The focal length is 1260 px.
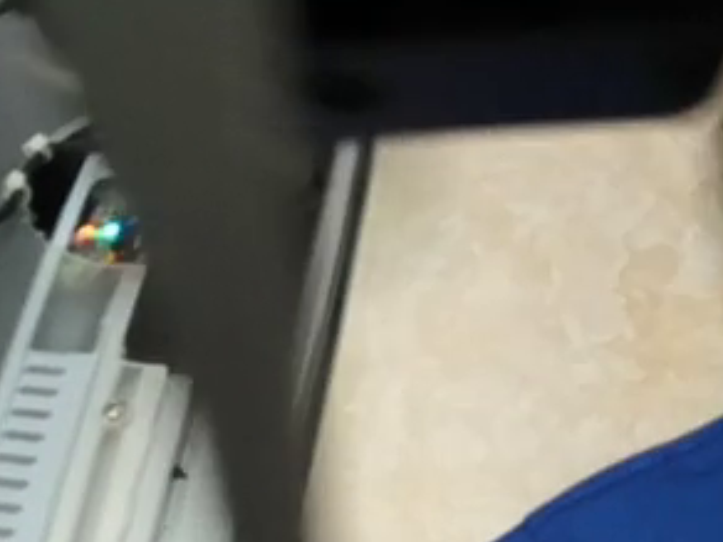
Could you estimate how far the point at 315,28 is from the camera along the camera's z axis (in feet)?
0.424

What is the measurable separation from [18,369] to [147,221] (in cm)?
46.5

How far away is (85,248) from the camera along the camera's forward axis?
56.6 centimetres

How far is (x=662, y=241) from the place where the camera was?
0.567 meters

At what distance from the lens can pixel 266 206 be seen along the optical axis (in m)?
0.079

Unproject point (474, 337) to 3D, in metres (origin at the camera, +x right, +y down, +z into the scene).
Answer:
(0.048, 0.028, 0.534)

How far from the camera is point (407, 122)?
14.3 centimetres

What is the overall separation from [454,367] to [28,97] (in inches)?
10.44

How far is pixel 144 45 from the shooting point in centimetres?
7.9

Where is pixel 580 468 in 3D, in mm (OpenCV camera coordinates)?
(87, 79, 492)

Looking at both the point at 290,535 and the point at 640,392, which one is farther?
the point at 640,392

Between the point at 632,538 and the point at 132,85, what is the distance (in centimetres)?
41.5

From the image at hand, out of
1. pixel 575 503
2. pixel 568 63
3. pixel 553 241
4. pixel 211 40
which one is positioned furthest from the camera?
pixel 553 241

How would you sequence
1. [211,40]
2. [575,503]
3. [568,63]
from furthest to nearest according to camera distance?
[575,503], [568,63], [211,40]

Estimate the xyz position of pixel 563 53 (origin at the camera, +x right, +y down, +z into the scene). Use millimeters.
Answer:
(21, -23, 133)

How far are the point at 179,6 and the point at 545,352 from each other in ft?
1.511

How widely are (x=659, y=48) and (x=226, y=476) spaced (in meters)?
0.078

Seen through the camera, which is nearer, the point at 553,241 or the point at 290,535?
the point at 290,535

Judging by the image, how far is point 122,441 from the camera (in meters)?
0.500

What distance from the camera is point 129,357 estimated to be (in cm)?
52.6

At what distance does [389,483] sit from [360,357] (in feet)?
0.204

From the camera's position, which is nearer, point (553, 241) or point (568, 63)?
point (568, 63)

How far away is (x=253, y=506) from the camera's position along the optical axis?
79 mm
